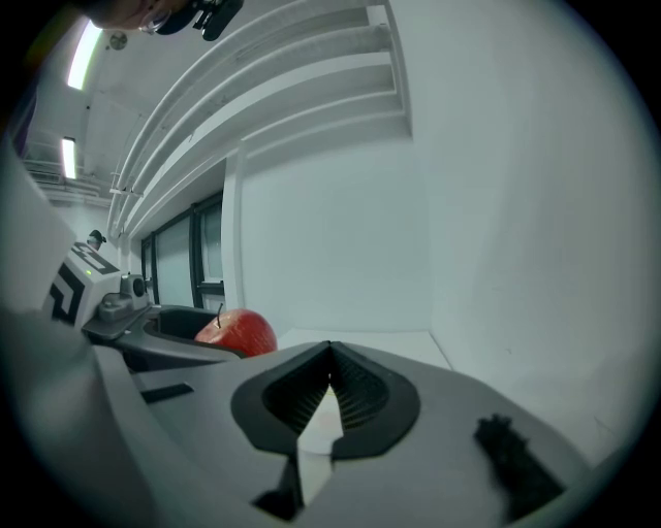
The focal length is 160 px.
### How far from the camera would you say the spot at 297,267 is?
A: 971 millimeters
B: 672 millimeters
B: 672 millimeters

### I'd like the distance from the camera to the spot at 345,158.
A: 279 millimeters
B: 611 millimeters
B: 611 millimeters

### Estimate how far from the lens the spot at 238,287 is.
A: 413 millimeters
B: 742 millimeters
B: 742 millimeters

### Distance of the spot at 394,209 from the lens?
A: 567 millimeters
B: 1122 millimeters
A: 567 millimeters

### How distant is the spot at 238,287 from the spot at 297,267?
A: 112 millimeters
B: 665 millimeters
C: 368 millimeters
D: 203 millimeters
C: 368 millimeters

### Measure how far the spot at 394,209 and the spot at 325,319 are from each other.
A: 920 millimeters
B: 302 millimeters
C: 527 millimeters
C: 527 millimeters

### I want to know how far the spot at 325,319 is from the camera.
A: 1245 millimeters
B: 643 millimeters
B: 643 millimeters

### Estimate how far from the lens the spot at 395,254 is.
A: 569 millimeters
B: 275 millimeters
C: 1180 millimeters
A: 569 millimeters

